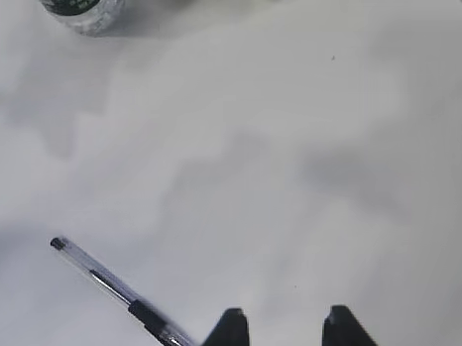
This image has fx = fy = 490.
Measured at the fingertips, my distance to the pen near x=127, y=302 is 277 mm.
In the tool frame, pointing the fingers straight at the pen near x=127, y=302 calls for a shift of 113 mm to the left and 136 mm down.
